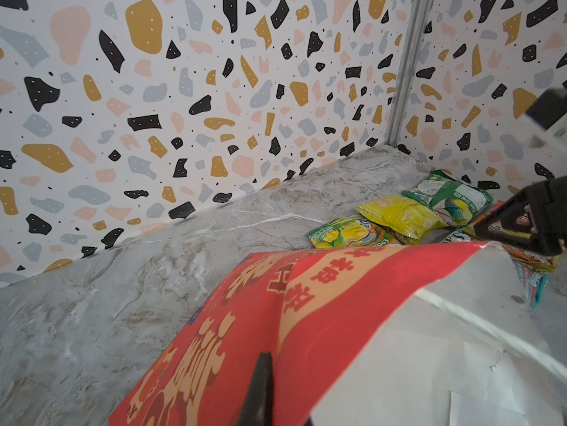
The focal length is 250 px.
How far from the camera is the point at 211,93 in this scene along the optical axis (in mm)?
496

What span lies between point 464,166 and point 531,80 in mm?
200

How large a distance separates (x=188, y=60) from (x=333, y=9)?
0.317 metres

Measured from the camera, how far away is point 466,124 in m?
0.639

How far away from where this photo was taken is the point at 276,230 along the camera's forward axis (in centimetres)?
51.1

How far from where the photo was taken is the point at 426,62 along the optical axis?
681 millimetres

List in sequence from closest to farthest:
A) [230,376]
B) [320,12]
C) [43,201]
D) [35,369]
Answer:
[230,376] < [35,369] < [43,201] < [320,12]

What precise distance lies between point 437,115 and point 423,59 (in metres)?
0.141

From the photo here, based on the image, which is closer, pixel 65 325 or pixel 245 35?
pixel 65 325

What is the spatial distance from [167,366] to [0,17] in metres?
0.466

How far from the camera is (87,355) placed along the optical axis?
0.335 metres

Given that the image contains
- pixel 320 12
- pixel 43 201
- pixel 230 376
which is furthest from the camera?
pixel 320 12

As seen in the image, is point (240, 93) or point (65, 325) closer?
point (65, 325)

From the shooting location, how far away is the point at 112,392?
0.982 feet

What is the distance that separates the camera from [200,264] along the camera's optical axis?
44.9 centimetres

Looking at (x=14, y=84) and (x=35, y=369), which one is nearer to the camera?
(x=35, y=369)

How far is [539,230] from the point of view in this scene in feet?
0.787

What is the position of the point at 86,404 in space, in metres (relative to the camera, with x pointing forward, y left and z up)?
(0.290, 0.243, -0.220)

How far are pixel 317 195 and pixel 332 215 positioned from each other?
7.5 cm

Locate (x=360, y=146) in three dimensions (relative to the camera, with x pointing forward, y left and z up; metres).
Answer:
(0.782, -0.236, 0.188)

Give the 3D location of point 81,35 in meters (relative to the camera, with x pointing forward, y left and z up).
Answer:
(0.371, 0.297, 0.242)

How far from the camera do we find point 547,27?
0.486m

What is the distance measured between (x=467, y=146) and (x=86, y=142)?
840 mm
